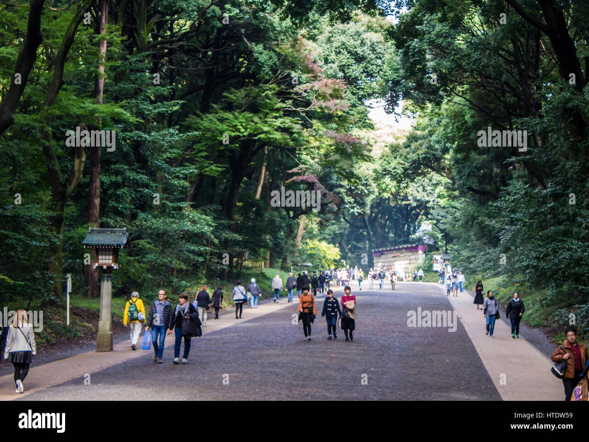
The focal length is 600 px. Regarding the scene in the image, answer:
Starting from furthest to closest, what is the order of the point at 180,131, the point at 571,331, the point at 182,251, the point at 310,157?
the point at 310,157 → the point at 180,131 → the point at 182,251 → the point at 571,331

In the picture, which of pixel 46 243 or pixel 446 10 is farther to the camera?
pixel 446 10

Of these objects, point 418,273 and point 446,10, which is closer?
point 446,10

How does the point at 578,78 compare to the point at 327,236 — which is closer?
the point at 578,78

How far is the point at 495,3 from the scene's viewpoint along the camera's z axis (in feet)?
66.9

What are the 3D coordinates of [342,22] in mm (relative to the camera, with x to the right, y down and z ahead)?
(1556, -6429, 19310)

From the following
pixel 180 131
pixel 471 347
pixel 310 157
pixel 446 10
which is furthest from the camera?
pixel 310 157

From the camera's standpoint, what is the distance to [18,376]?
1026 centimetres

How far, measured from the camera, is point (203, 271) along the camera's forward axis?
105ft

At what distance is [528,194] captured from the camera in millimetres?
18346

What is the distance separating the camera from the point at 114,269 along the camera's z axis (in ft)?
55.4

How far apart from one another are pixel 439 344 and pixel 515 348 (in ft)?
6.82

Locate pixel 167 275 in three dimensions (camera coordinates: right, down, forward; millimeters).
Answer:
(-5220, 2238, 24588)

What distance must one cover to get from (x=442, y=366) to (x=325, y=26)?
113 feet

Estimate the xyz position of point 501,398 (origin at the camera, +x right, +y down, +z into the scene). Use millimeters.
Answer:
(3388, 2900, 9751)

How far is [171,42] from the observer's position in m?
28.2

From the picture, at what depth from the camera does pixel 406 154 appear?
54.4m

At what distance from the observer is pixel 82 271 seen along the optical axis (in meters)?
25.0

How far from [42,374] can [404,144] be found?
4679cm

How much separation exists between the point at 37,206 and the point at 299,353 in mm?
8108

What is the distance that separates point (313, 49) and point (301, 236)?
20.6 meters

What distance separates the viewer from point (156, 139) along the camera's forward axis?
23292 mm

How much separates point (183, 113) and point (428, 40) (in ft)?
46.5
